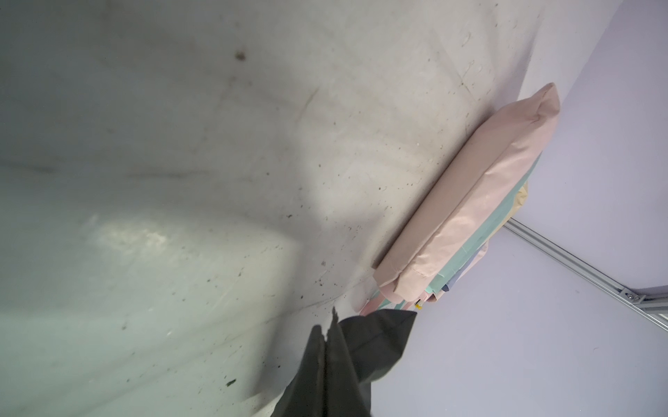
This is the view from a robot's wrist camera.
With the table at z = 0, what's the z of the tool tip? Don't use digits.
four centimetres
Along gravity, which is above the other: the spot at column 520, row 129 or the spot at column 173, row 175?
the spot at column 520, row 129
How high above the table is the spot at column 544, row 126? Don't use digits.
four centimetres
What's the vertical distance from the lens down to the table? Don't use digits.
six centimetres
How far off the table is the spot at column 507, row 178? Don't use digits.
four centimetres
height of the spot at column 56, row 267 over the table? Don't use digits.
zero centimetres
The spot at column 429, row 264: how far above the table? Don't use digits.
three centimetres
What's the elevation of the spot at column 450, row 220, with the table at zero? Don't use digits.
three centimetres
